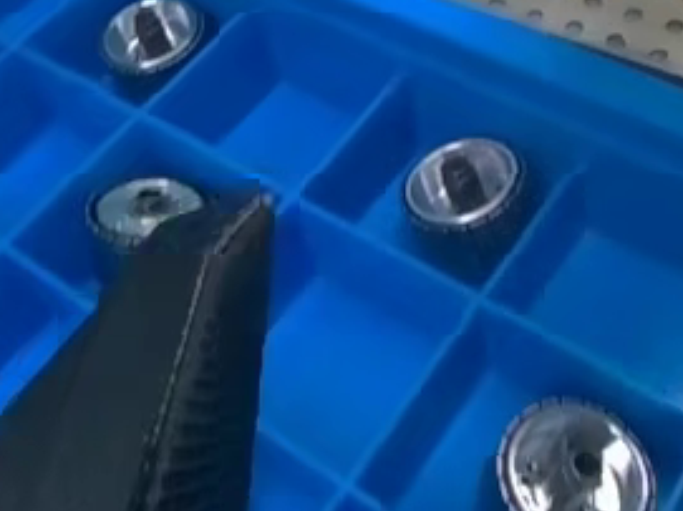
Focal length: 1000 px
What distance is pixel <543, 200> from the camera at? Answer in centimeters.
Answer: ~26.3 cm
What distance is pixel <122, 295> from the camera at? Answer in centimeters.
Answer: ~8.1 cm
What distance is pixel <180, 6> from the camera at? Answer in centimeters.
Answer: ~31.2 cm
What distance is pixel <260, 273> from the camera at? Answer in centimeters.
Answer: ~10.0 cm
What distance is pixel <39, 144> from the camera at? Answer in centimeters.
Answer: ~30.4 cm
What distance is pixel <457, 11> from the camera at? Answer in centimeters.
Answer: ~25.4 cm
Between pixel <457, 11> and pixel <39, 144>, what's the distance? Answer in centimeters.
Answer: ~13.6 cm
